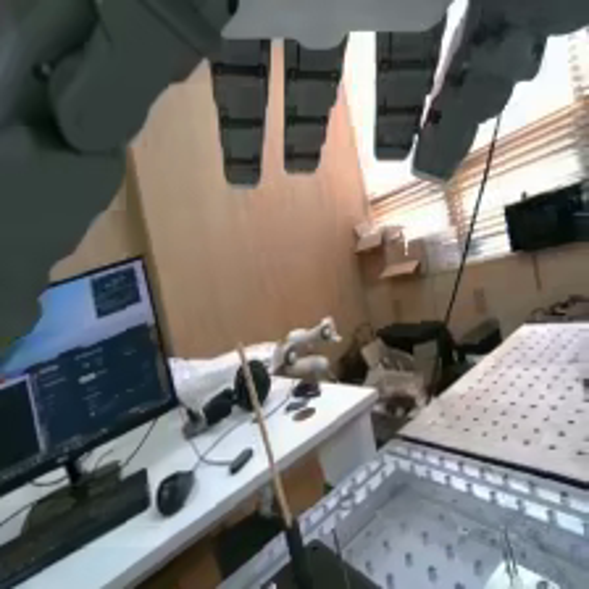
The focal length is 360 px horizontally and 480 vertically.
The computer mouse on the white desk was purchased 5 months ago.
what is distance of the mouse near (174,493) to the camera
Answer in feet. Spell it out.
Two feet
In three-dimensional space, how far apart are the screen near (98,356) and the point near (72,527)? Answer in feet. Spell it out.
One foot
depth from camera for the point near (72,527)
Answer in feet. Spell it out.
Two feet
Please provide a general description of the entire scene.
The photo shows a cluttered indoor workspace, tilted to one side, with a white desk on the left holding computer equipment and other items. On the right are perforated, light-coloured surfaces, with cardboard boxes and window blinds in the background. Dark grey mechanical fingers extend into view from the top.
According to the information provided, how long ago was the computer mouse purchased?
5 months ago
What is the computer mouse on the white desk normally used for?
It is normally used to move a pointer and select items on a computer.
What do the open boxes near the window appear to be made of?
They appear to be made of cardboard.
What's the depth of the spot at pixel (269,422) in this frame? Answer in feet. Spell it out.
Three feet
